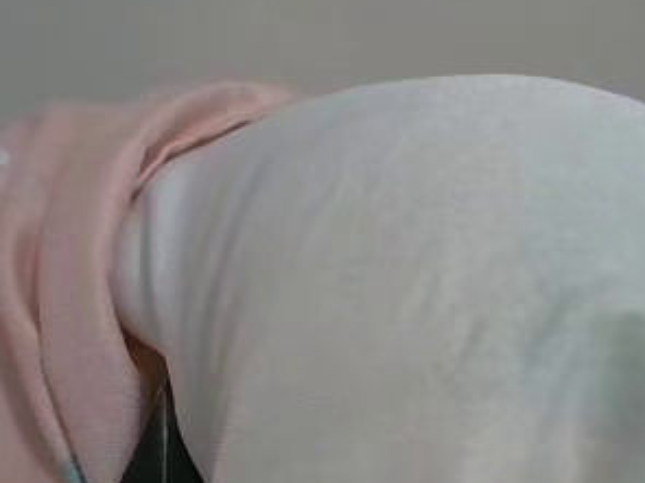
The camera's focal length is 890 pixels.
[INFO] the spot at pixel x=339, y=186 distance from the white inner cushion at x=460, y=379: 0.9 inches
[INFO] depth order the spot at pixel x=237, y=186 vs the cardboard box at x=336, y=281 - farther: Not found
[INFO] measured depth of the spot at pixel x=587, y=352: 2.6 inches
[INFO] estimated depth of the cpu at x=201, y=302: Not found
